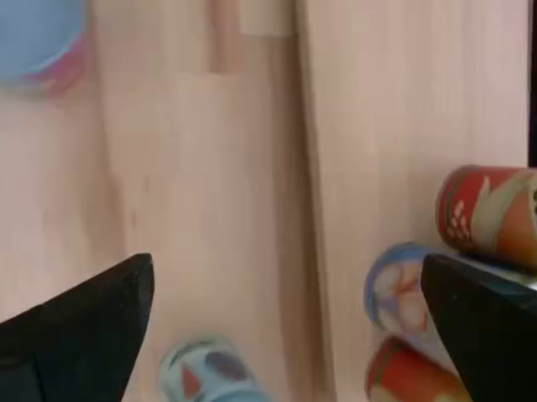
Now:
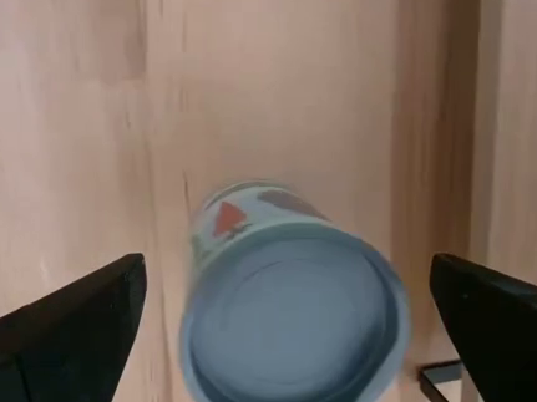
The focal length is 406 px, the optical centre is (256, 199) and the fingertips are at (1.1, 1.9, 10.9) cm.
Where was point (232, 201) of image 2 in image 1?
[189, 364]
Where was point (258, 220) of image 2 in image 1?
[210, 389]
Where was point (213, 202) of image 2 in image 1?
[175, 358]
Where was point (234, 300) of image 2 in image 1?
out of view
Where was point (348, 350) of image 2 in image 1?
out of view
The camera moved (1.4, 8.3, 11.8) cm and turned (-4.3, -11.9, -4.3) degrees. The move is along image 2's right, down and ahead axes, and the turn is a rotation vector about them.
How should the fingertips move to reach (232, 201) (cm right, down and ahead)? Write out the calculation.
Same point in image 1: (189, 364)
Lens distortion: small
Without the rotation = (189, 364) rotated by (4.3, 11.9, 4.3) degrees = (264, 325)
Shift in y = 325 - 201 = 124 px
Pixels from centre = 325 - 199 = 126 px
Depth = (focal length * move down - pixels from centre * move ahead) / shift = (406 * 8.3 - 126 * 11.8) / 124 = (3369.8 - 1486.8) / 124 = 1883 / 124 = 15.2 cm
Right of the camera = (x - centre x) * depth / focal length = (232 - 256) * 15.2 / 406 = -0.9 cm
Down from the camera = (y - centre y) * depth / focal length = (201 - 199) * 15.2 / 406 = 0.1 cm
Offset = (right, down, depth) - fingertips = (-0.9, 0.1, 15.2) - (1.1, 1.9, 10.9) = (-2.0, -1.8, 4.3) cm
Between the fingers? no
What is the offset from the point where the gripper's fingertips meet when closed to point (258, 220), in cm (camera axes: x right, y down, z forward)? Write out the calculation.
Same point in image 1: (210, 389)
Lens distortion: small
Without the rotation = (210, 389) rotated by (4.3, 11.9, 4.3) degrees = (282, 351)
Shift in y = 351 - 220 = 131 px
Pixels from centre = 351 - 199 = 152 px
Depth = (focal length * move down - pixels from centre * move ahead) / shift = (406 * 8.3 - 152 * 11.8) / 131 = (3369.8 - 1793.6) / 131 = 1576.2 / 131 = 12.0 cm
Right of the camera = (x - centre x) * depth / focal length = (258 - 256) * 12.0 / 406 = 0.1 cm
Down from the camera = (y - centre y) * depth / focal length = (220 - 199) * 12.0 / 406 = 0.6 cm
Offset = (right, down, depth) - fingertips = (0.1, 0.6, 12.0) - (1.1, 1.9, 10.9) = (-1.0, -1.3, 1.1) cm
Between the fingers? no
